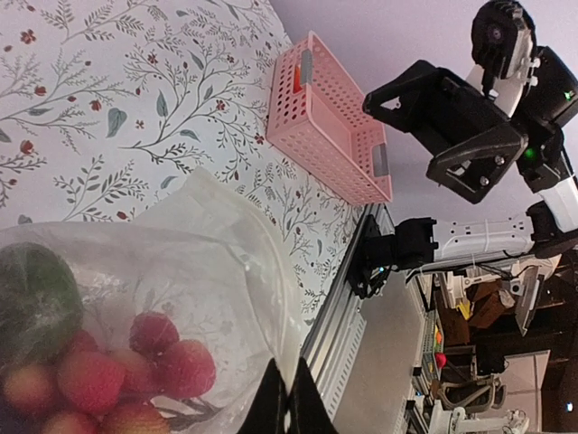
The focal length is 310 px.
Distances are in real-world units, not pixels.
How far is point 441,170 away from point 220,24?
0.39m

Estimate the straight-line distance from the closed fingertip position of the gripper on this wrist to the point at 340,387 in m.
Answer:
0.44

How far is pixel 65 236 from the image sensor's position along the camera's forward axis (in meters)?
0.20

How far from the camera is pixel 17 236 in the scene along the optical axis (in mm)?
172

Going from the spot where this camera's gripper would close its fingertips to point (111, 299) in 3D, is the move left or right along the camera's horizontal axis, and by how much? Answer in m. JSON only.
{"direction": "left", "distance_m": 0.147}

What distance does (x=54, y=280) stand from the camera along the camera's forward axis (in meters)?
0.19

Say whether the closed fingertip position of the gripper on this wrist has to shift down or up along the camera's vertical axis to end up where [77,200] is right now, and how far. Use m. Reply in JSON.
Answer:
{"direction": "up", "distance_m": 0.062}

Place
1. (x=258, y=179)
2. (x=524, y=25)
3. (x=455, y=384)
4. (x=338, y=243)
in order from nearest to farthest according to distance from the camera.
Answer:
(x=524, y=25) < (x=258, y=179) < (x=338, y=243) < (x=455, y=384)

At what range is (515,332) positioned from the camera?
3.07 m

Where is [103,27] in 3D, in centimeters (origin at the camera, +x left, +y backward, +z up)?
(19.1, -24.2, 19.3)

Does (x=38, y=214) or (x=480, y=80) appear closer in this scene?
(x=38, y=214)

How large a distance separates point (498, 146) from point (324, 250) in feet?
1.15

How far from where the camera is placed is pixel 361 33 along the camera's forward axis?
1.806 feet

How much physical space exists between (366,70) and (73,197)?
0.60 meters

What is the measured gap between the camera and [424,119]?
246mm

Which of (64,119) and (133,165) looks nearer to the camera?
(64,119)

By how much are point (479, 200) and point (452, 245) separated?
1.053 feet

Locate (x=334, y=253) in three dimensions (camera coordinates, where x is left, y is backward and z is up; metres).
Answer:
(-0.083, -0.519, -0.070)

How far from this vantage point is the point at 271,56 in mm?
491

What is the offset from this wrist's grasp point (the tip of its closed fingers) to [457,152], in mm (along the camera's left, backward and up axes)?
(-105, -74, 89)

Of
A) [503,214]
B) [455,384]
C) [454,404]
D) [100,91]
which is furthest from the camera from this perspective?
[455,384]

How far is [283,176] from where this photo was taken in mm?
443

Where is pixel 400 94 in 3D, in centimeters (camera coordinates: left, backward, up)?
(-8.6, -21.0, 8.9)

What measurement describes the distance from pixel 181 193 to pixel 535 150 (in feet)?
1.22

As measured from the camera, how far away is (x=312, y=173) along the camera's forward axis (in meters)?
0.50

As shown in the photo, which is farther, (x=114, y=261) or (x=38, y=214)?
(x=114, y=261)

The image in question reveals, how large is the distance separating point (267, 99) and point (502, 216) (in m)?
0.69
